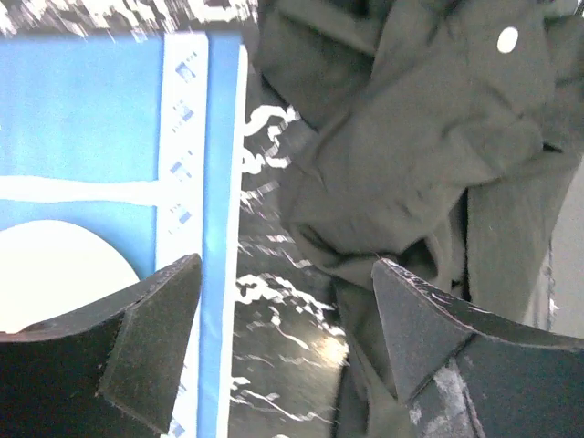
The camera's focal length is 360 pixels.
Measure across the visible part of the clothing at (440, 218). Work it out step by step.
True size ≈ 25.2 cm
Edge pixels: (282, 218), (557, 218)
Size in the image = 557 − 282 = 275 px
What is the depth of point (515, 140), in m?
0.23
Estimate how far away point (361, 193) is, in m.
0.26
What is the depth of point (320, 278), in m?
0.34
